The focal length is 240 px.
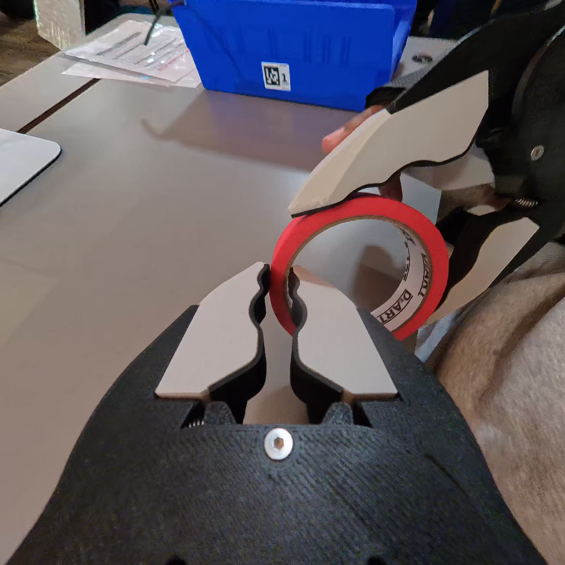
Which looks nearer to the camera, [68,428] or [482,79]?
[482,79]

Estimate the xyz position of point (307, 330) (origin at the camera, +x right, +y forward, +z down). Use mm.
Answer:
(9, 83, 17)

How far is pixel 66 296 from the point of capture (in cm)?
22.4

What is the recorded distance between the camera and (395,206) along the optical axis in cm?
11.0

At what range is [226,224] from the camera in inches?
9.99

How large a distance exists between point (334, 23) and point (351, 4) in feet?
0.067

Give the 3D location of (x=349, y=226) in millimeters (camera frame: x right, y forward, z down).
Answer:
(68, 243, -57)

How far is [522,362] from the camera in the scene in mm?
174

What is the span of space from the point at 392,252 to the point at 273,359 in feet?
0.487

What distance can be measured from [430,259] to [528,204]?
60mm

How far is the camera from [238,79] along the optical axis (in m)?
0.350

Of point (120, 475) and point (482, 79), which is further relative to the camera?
point (482, 79)

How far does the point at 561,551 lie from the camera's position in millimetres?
129

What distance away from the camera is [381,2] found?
361mm

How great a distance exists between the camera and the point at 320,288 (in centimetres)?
10.4

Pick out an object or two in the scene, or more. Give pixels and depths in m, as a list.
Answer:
- grey table (137,229): 0.257 m
- red tape roll (367,208): 0.110 m
- blue bin (290,46): 0.289 m

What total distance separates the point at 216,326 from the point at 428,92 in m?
0.120

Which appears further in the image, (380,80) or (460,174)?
(380,80)
